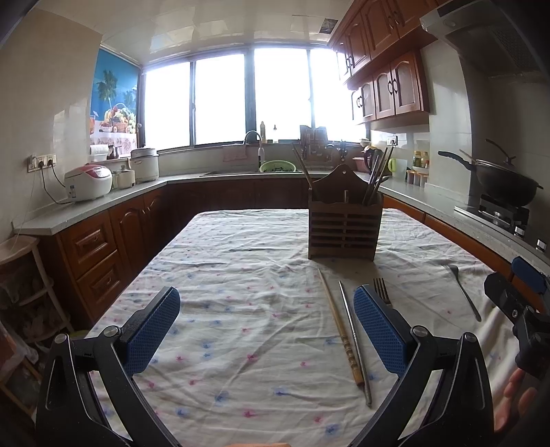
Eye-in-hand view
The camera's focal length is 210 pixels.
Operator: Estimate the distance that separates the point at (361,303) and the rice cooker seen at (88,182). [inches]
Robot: Approximately 53.9 inches.
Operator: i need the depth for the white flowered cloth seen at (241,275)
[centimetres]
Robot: Estimated at 36.7 centimetres.
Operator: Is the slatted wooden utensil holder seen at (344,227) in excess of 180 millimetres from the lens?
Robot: yes
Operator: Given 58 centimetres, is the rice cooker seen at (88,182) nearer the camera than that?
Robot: no
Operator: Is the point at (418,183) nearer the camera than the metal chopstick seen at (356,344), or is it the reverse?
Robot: The nearer one is the metal chopstick seen at (356,344).
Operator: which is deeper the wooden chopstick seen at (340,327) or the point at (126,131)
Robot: The point at (126,131) is the more distant one.
